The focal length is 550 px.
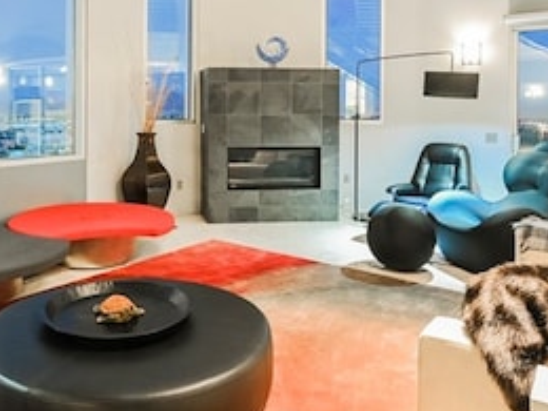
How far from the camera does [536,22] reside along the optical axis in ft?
20.4

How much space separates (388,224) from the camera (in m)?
4.70

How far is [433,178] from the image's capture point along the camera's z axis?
668cm

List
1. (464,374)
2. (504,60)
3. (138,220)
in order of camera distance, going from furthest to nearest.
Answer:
(504,60)
(138,220)
(464,374)

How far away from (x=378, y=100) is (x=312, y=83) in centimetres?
100

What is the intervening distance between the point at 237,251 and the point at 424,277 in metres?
1.61

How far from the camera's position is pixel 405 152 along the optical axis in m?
7.11

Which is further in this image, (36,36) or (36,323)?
(36,36)

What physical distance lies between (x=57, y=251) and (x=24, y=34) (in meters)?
2.48

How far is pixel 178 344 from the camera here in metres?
2.49

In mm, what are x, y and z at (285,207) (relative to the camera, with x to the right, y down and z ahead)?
(94, -28, 6738)

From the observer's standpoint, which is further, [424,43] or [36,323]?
[424,43]

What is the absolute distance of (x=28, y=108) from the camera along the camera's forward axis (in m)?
5.17

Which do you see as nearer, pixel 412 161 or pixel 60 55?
pixel 60 55

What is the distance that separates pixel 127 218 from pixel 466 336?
3.27 meters

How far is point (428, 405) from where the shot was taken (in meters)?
2.33

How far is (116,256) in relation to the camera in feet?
15.7

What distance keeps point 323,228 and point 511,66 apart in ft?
9.20

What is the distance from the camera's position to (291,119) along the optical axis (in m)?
6.65

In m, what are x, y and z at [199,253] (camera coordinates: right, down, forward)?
(-0.72, 0.41, 5.14)

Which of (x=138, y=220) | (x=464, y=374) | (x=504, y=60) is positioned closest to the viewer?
(x=464, y=374)

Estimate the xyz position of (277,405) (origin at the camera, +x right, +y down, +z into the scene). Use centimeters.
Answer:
(-1, 89, 277)

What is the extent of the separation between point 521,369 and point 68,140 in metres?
4.84
